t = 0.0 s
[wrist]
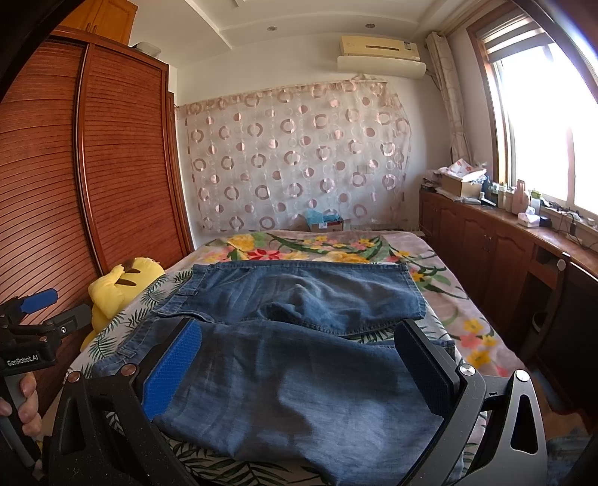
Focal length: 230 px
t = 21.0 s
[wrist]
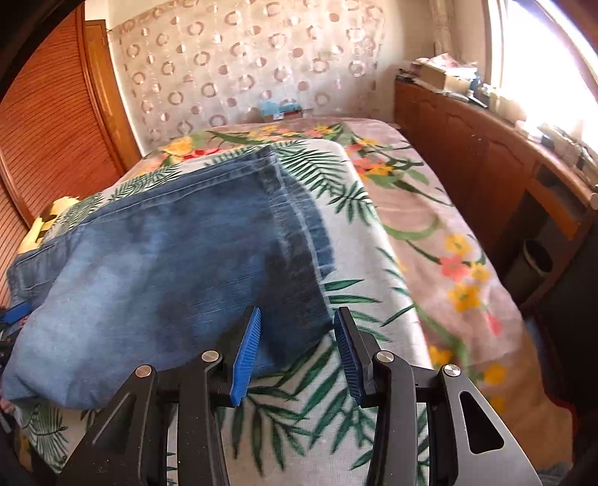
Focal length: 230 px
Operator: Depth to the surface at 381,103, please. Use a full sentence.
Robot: Judging by eye, the surface at 381,103 is 5.5 feet from the camera.
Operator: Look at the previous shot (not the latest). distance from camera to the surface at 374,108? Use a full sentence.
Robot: The image puts the surface at 374,108 at a depth of 6.3 feet.
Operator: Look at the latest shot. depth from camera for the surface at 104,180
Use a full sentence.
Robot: In camera coordinates, the surface at 104,180 has a depth of 3.3 feet.
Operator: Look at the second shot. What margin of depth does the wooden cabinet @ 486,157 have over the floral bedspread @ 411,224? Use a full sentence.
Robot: Along the optical axis, the wooden cabinet @ 486,157 is offset behind the floral bedspread @ 411,224 by 1.0 feet.
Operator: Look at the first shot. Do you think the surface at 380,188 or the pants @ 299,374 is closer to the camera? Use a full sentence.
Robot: Of the two, the surface at 380,188 and the pants @ 299,374, the one nearest the camera is the pants @ 299,374.
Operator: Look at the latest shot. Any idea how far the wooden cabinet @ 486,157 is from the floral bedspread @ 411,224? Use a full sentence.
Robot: Measured point to point, the wooden cabinet @ 486,157 and the floral bedspread @ 411,224 are 2.7 feet apart.
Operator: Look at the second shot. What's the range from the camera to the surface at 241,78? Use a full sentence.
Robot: The range from the camera to the surface at 241,78 is 5.1 feet.
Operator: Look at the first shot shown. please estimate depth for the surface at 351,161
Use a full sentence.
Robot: The distance between the lens and the surface at 351,161 is 6.9 feet.
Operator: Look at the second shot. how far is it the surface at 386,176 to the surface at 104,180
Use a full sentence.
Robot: A string stretched from the surface at 386,176 to the surface at 104,180 would measure 4.5 feet.
